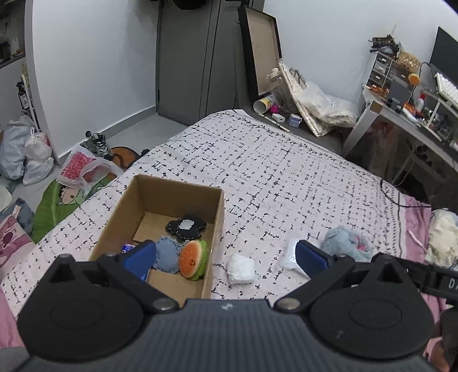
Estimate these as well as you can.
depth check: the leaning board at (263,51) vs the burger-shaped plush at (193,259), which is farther The leaning board
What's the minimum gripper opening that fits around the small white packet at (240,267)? Roughly 44 mm
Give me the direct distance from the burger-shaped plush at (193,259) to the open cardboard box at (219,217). Roughly 71 mm
